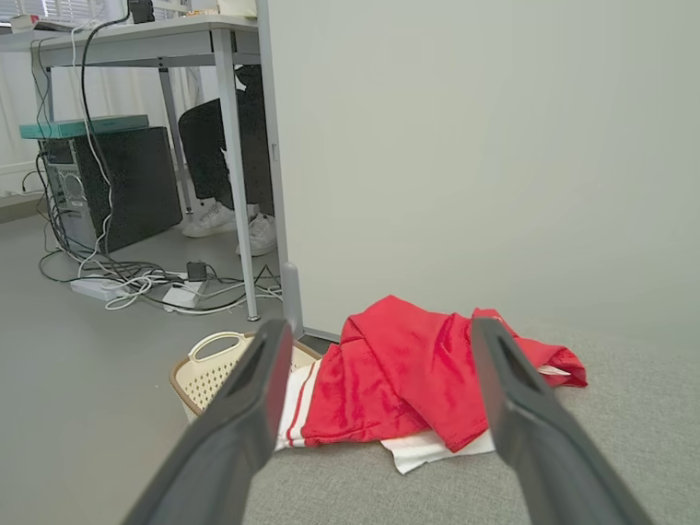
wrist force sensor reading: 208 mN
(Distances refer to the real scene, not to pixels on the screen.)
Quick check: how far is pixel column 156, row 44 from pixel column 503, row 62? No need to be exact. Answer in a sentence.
Taking depth into account, pixel column 156, row 44 and pixel column 503, row 62 are 39 inches apart.
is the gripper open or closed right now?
it's open
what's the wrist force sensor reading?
208 mN
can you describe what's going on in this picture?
a red and white piece of clothing is lying in a heap on a grey surface, partly over a cream basket, with two gripper fingers in front of it. behind it is a plain pale panel, and on the left there's a desk with a computer tower and a tangle of cables underneath. someone in dark trousers and white shoes is partly visible by the desk.
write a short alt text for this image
a robot gripper faces a crumpled red and white garment next to a basket, with a desk and cables behind.
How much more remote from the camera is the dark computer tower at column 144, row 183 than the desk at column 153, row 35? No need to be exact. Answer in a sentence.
How much farther the dark computer tower at column 144, row 183 is than the desk at column 153, row 35 from the camera: 26 inches.
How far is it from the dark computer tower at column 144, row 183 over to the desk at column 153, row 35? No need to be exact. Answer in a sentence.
The actual distance between the dark computer tower at column 144, row 183 and the desk at column 153, row 35 is close to 31 inches.
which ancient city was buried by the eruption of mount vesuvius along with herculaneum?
pompeii
